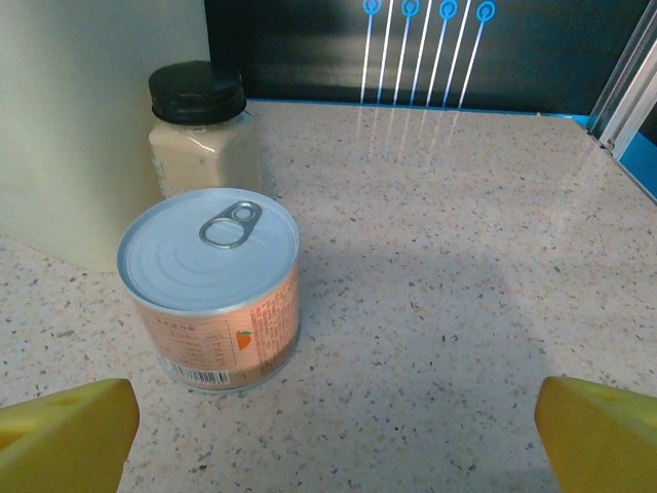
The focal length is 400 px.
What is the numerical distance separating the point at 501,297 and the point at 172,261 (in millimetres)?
183

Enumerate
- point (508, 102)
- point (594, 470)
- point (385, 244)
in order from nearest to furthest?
point (594, 470)
point (385, 244)
point (508, 102)

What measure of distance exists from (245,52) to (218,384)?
0.35 meters

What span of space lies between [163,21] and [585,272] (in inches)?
11.16

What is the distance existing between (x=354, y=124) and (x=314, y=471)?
12.09 inches

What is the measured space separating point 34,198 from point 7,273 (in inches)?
2.36

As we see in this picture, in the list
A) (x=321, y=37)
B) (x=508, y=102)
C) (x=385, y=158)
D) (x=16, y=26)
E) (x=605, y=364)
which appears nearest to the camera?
(x=16, y=26)

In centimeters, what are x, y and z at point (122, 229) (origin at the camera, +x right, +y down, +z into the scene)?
(-11.4, -1.2, 22.0)

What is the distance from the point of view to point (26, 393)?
0.18 meters

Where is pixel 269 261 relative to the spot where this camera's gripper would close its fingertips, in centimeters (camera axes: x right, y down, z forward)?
(-2.6, -3.0, 7.1)

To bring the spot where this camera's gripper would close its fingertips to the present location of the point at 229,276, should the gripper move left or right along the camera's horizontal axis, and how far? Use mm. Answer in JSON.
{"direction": "left", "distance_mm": 41}

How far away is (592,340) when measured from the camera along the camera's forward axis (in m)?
0.22

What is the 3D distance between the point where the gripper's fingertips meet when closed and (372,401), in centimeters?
10.2

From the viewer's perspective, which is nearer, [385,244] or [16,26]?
[16,26]

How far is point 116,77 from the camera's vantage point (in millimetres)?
179

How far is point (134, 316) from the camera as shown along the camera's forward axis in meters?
0.21

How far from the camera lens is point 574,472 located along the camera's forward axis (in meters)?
0.08

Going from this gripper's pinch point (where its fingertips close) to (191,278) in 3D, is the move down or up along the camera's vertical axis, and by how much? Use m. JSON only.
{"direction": "up", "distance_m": 0.024}

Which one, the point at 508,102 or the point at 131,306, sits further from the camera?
the point at 508,102

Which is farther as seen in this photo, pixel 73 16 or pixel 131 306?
pixel 131 306

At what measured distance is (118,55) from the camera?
0.18 meters

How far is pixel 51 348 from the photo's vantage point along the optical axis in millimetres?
197

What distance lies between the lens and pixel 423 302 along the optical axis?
0.760 ft

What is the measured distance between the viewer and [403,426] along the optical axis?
179 millimetres

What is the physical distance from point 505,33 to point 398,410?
38.9cm

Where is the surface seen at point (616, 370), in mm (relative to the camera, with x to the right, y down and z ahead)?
(148, 62, 206)

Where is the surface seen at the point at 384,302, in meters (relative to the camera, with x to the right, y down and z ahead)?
(0.031, 0.030, 0.230)
